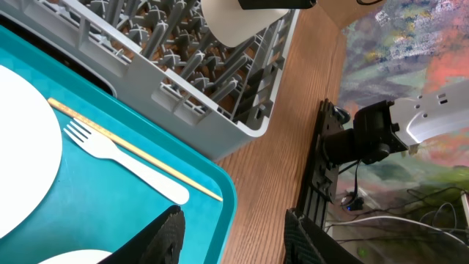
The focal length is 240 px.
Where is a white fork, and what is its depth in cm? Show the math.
Pixel: (97, 144)
Edge pixels: (66, 125), (186, 202)
Apparent size = sqrt((186 - 66)**2 + (202 - 125)**2) = 143 px
Real size ~ 16.2 cm
Depth = focal length * real size / apparent size = 240 * 16.2 / 143 = 27.2 cm
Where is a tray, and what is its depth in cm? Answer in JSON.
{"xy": [100, 204], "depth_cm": 25.5}
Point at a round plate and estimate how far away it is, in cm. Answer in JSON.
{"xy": [30, 130], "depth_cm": 23.2}
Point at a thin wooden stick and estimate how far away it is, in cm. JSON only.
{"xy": [54, 103], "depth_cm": 25.6}
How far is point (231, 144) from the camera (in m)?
0.303
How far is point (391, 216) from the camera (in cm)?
135.5
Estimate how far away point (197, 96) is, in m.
0.252
